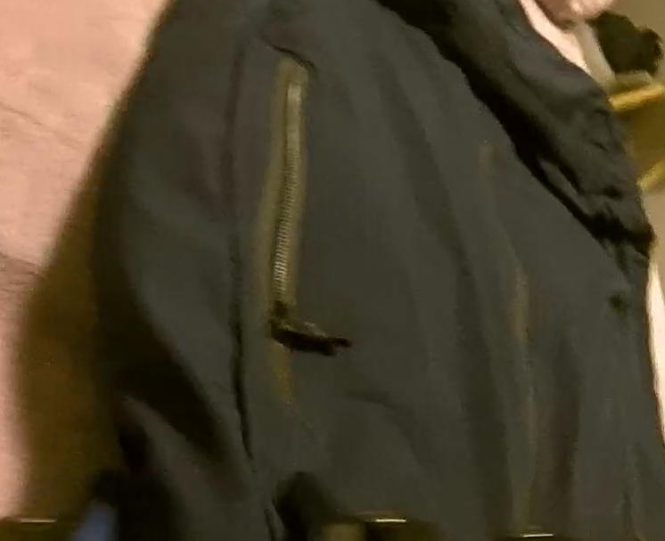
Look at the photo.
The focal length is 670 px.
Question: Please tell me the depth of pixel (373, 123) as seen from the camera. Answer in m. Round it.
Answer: 0.30 meters

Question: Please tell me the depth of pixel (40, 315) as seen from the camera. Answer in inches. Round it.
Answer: 7 inches

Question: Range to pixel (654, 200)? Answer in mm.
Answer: 2345 millimeters

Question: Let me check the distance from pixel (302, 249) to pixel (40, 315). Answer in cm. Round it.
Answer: 9 centimeters

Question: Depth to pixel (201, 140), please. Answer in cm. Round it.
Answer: 19 centimeters

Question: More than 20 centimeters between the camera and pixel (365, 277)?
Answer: yep

